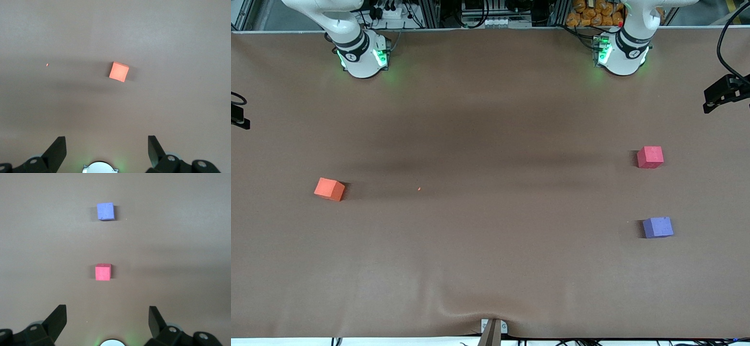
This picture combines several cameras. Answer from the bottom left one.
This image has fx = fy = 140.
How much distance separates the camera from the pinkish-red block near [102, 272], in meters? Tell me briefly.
That's 0.584 metres.
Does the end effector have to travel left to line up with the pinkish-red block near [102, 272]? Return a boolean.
true
